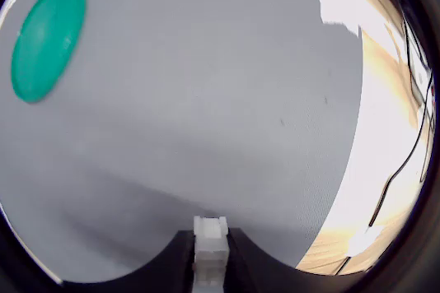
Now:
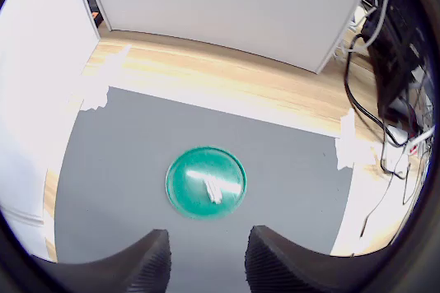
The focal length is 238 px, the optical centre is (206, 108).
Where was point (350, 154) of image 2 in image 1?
[349, 10]
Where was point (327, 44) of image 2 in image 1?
out of view
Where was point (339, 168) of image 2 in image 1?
[326, 22]
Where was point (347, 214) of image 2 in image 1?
[355, 155]
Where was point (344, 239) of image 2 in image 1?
[342, 223]
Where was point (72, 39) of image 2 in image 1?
out of view
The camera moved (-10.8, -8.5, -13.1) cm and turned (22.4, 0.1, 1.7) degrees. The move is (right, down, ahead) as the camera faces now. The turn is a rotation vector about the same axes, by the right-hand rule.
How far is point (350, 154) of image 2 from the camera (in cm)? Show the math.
Same point in image 1: (349, 10)
Lens distortion: too large to triangulate
Depth: about 25.1 cm
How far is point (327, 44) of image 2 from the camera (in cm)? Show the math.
Same point in image 1: out of view, so can't triangulate
Depth: about 24.1 cm
